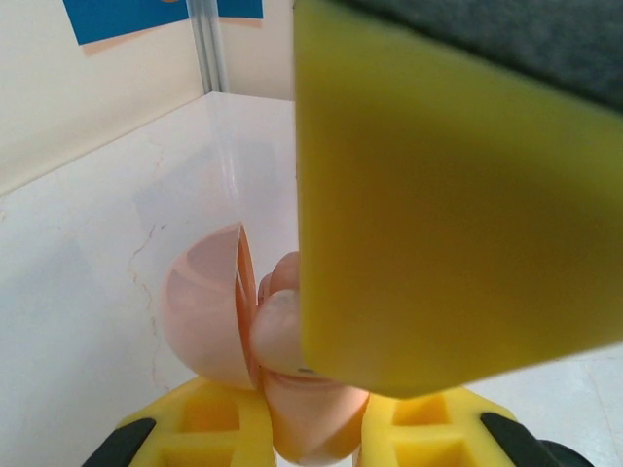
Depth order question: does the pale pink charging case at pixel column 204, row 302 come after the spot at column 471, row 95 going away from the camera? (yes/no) yes
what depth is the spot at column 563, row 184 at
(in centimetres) roughly 2.6 centimetres
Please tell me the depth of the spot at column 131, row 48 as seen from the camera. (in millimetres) roughly 616 millimetres
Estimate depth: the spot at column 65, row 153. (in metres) roughly 0.551 metres
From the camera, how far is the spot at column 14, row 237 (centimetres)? roughly 38.8 centimetres
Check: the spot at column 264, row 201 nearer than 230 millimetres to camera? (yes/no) no
